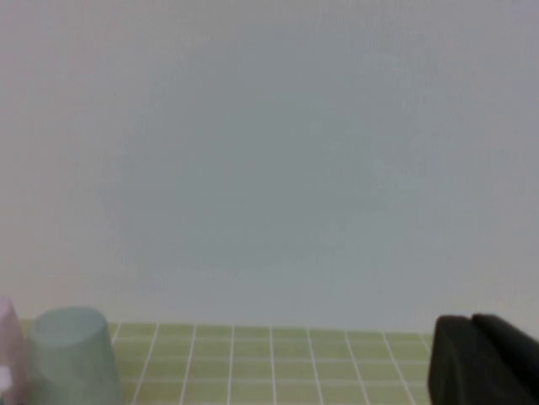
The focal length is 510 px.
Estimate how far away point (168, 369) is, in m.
0.594
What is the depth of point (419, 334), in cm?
69.2
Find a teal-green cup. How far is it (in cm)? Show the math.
Location: (74, 357)
Opposite edges: (30, 358), (114, 355)
Span in pixels = √((114 − 30)² + (358 − 355)²) = 84 px
Physical span ≈ 6.3 cm
Distance = focal length × physical span ÷ span in pixels = 510 × 6.3 ÷ 84 = 38.2 cm
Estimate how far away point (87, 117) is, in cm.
57.8
